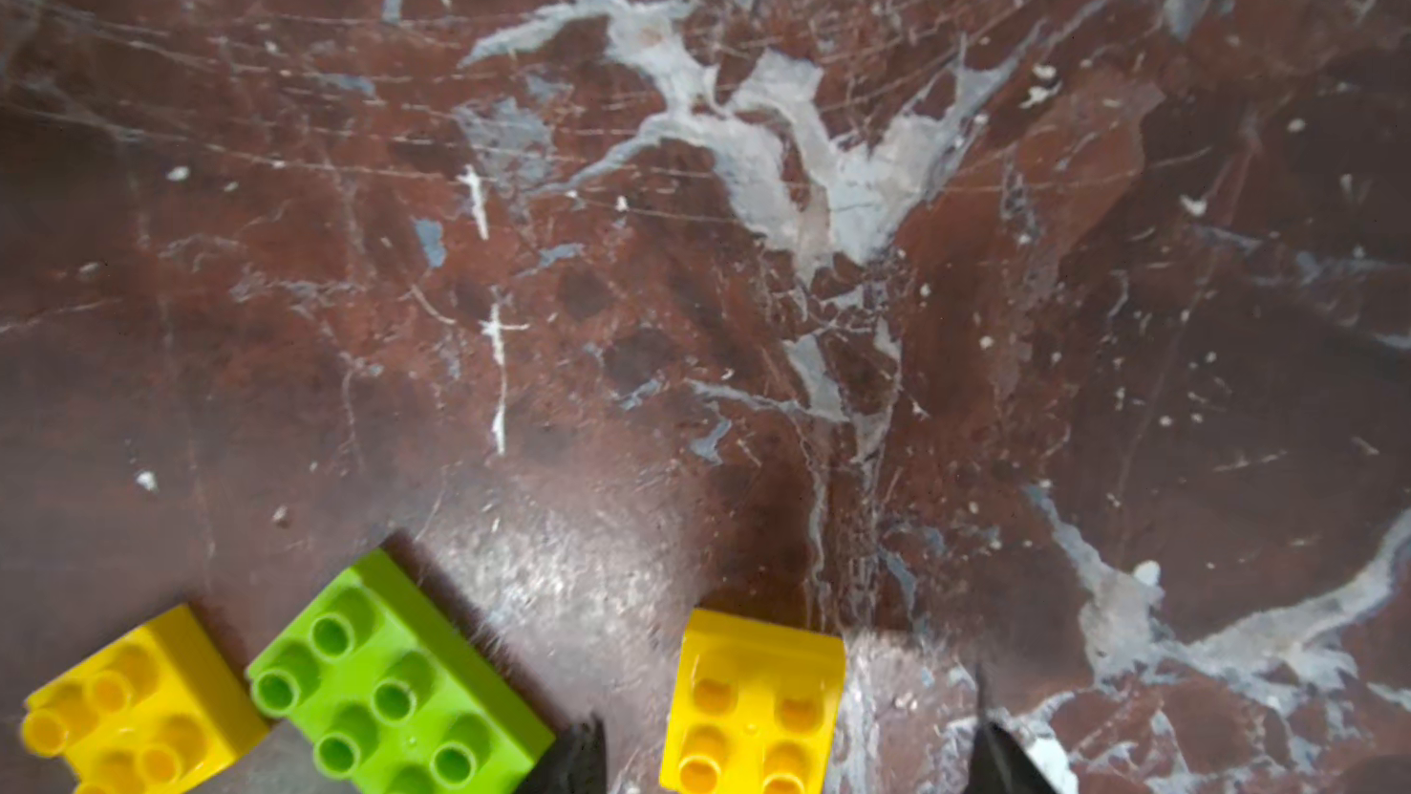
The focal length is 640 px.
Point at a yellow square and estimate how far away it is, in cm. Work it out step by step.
Position in the image: (758, 692)
Edge pixels: (672, 700), (833, 734)
Size in the image = sqrt((833 - 672)**2 + (734 - 700)**2) = 165 px
Physical size ~ 3.1 cm
Distance from the camera = focal length * physical size / size in the image = 640 * 3.1 / 165 = 12.0 cm
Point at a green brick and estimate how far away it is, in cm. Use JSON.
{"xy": [370, 672], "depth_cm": 12.7}
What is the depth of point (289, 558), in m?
0.134
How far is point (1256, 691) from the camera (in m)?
0.130
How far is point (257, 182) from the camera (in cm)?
12.3
